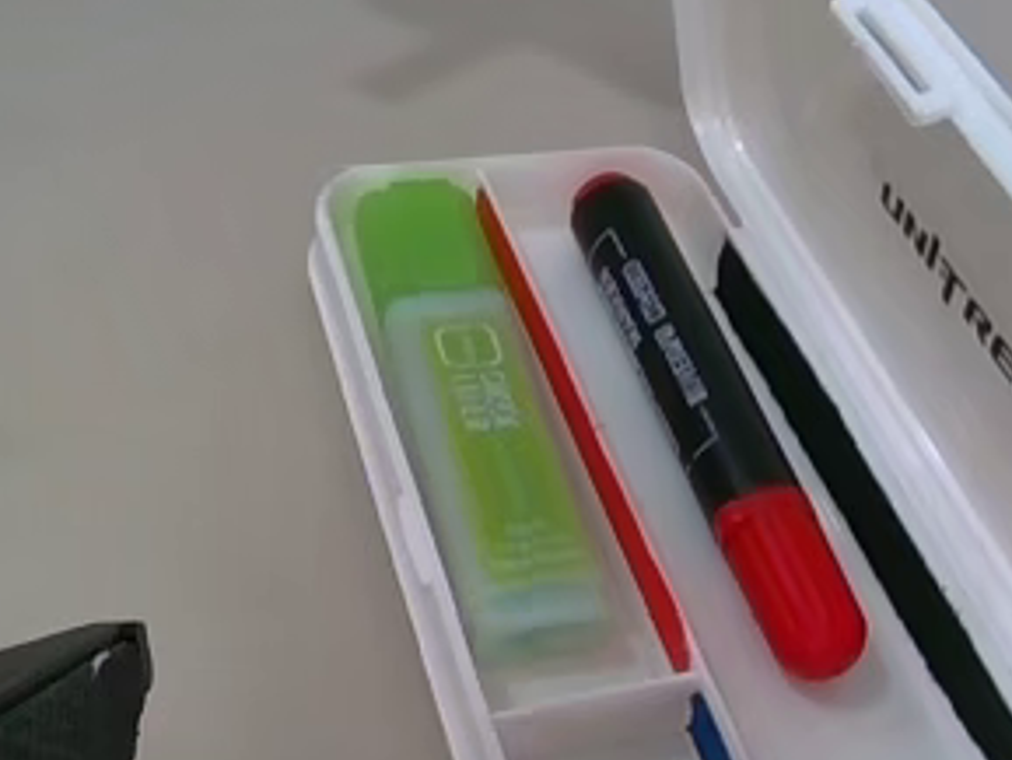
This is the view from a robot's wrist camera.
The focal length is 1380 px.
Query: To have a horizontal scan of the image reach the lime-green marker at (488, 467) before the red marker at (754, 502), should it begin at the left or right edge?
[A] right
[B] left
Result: [B] left
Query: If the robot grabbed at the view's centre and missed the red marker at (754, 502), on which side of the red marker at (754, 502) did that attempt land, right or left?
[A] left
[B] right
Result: [A] left
